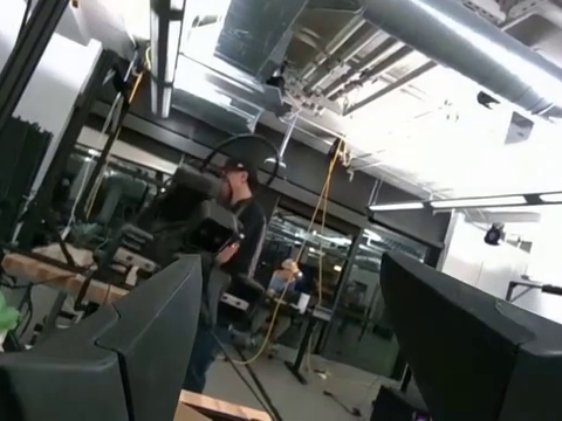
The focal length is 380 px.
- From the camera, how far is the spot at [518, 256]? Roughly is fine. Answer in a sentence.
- The distance between the lens and the spot at [518, 256] is 482 cm.
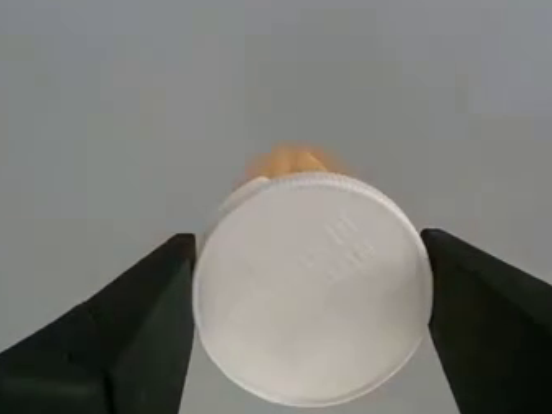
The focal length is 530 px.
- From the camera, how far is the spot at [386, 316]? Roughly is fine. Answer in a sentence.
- The distance between the lens and the spot at [386, 316] is 9 cm.
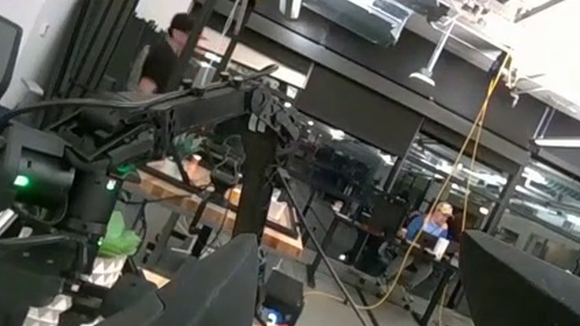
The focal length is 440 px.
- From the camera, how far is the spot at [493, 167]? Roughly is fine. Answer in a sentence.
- The distance between the lens and the spot at [493, 167] is 462 cm.
